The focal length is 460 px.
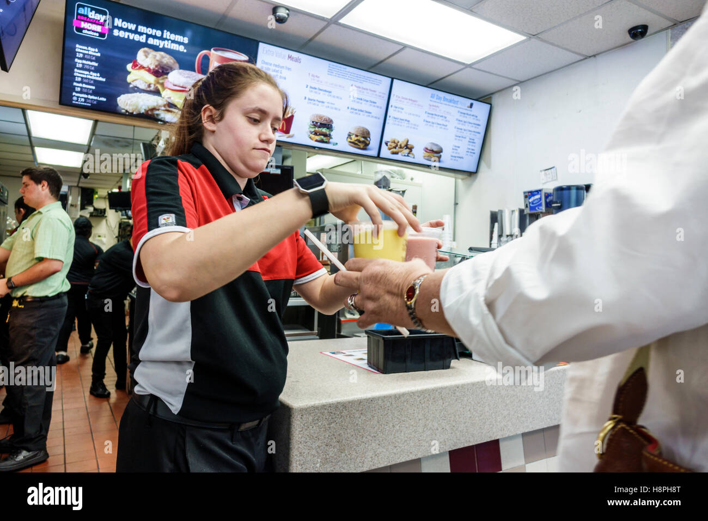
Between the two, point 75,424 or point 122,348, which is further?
point 122,348

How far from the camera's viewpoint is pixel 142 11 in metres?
3.12

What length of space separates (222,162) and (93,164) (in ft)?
24.7

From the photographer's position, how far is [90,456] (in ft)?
9.78

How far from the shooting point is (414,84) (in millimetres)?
4328

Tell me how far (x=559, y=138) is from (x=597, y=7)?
125 cm

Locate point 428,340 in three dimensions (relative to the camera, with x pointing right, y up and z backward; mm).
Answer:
(271, -291, -1672)

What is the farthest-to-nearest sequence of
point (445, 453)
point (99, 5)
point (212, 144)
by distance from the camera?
point (99, 5), point (445, 453), point (212, 144)

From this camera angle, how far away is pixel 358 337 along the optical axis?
252cm

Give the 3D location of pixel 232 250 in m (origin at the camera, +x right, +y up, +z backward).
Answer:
(-0.22, 0.02, -0.83)

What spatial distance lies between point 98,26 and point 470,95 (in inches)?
137

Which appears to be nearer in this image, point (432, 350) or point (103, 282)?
point (432, 350)

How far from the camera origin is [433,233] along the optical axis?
3.92ft

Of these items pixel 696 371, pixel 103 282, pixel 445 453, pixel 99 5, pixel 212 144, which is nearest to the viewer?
pixel 696 371

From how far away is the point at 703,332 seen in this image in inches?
23.8

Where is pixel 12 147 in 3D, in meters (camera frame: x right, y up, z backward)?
(-5.61, 1.86, -7.53)

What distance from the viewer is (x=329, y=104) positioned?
13.0ft

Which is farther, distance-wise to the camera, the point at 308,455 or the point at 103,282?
the point at 103,282

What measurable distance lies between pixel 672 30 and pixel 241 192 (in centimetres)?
388

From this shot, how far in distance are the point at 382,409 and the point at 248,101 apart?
0.94 m

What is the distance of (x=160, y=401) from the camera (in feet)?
3.43

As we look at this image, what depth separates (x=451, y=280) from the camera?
749mm

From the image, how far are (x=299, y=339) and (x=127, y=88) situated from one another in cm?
215
